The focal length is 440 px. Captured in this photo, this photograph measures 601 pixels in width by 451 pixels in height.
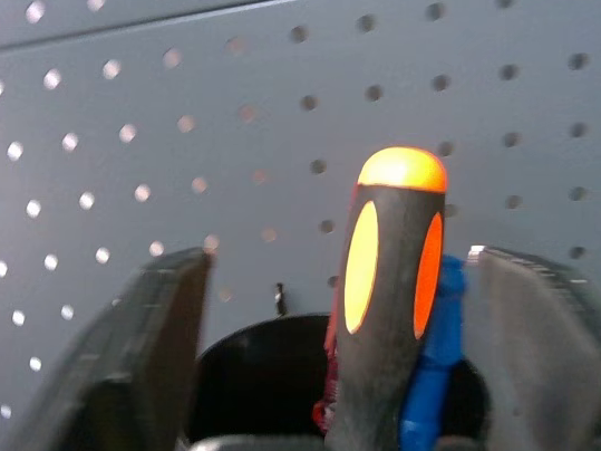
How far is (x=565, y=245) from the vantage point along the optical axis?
0.192 meters

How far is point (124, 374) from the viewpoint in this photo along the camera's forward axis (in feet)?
0.201

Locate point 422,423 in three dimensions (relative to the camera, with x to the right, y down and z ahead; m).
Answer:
(0.032, 0.052, 0.115)

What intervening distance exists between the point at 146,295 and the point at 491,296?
0.075m

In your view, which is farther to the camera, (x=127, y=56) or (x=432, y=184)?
(x=127, y=56)

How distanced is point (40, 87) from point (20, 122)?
0.020 metres

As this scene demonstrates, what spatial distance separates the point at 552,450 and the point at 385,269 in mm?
51

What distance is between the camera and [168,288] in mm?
80

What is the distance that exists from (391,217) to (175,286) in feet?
0.184

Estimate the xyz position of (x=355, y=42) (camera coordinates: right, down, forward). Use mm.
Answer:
(22, -74, 177)

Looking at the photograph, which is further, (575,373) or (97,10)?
(97,10)

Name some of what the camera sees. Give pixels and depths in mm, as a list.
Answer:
- screwdriver [389,290]: 110 mm

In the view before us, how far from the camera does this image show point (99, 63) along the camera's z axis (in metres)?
0.190

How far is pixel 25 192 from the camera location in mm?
210

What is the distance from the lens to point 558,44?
170mm

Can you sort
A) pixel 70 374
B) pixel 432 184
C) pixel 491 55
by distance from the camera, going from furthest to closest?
1. pixel 491 55
2. pixel 432 184
3. pixel 70 374

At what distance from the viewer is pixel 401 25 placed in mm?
173

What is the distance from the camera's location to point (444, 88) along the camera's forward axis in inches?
7.03
